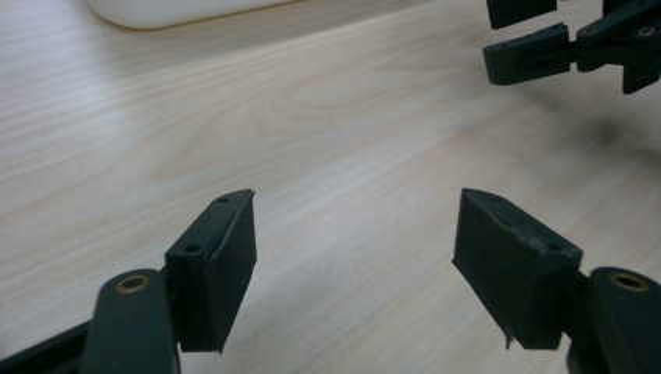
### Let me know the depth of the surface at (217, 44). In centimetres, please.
22.0 cm

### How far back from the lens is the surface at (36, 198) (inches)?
5.7 in

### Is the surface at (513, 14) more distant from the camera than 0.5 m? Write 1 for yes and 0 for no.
0

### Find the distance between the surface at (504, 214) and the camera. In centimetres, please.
8.3 cm

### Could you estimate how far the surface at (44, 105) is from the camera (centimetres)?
17.1 cm

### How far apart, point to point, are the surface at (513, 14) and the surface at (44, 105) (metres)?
0.291 m

